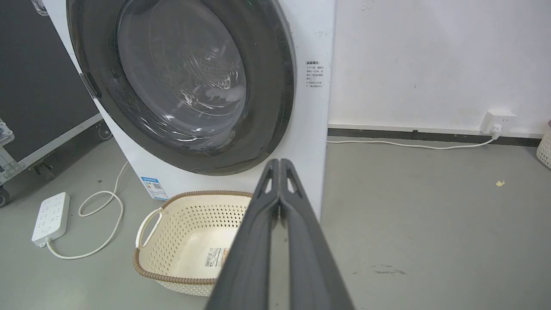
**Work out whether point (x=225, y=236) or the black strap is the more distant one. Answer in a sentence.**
There isn't a black strap in this view.

**what depth is point (x=389, y=202) at
Tell me briefly.**
Depth: 70.6cm.

